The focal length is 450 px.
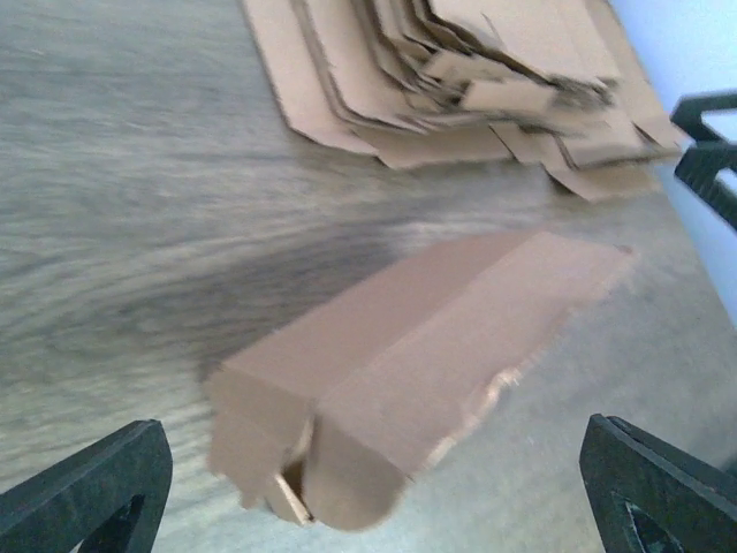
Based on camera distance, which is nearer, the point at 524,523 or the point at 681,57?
the point at 524,523

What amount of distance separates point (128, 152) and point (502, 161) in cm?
36.3

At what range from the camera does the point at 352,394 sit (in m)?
0.17

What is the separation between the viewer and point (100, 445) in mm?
78

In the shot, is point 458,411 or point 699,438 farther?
point 699,438

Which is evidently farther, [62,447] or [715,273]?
[715,273]

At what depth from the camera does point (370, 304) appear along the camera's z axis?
9.81 inches

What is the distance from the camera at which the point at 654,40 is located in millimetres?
673

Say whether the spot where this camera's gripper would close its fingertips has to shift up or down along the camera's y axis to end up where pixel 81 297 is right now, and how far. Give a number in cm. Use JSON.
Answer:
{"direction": "up", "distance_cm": 2.5}

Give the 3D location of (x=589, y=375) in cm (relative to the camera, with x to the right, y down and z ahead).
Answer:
(21.0, 9.2, 43.7)

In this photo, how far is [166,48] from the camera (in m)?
0.35

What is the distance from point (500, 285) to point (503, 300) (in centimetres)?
1.3

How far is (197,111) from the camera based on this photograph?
34.0cm

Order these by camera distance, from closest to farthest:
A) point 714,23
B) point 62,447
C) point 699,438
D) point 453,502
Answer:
point 62,447 < point 453,502 < point 699,438 < point 714,23

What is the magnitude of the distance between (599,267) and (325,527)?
221mm

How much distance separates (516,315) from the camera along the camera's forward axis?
0.20 m

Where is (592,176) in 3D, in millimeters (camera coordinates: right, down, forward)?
(260, -123, 533)

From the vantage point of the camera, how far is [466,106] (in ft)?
1.41

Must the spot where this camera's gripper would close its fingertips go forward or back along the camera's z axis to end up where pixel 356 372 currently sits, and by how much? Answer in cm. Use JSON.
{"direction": "forward", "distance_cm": 7.9}

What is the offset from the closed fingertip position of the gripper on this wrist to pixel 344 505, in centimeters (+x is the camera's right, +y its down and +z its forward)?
(-1.1, 4.4, 6.3)

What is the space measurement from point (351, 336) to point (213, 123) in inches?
8.88

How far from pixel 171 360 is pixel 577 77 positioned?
1.705 ft

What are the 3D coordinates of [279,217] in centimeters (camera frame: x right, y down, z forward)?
(-7.1, -4.8, 34.1)

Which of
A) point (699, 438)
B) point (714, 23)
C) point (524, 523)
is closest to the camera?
point (524, 523)

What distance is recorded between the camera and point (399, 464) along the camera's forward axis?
13.7 centimetres

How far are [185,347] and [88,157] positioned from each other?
0.14 m

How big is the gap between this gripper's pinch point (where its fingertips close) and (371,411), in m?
0.06
